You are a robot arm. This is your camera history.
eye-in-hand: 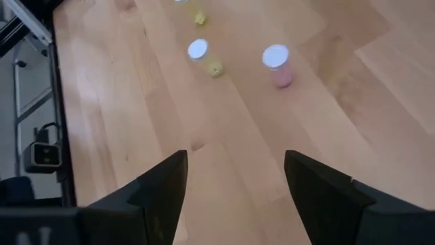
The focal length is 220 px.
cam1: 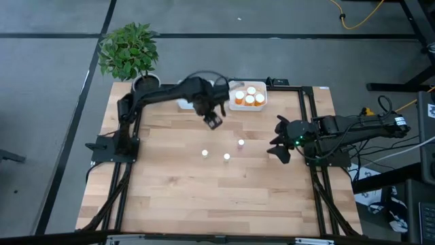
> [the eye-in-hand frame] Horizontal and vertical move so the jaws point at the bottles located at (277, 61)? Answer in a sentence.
The end effector points straight at the bottles located at (277, 61) after shifting 5.3 centimetres right and 3.5 centimetres up.
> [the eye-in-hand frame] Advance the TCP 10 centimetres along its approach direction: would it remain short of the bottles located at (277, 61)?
Yes.
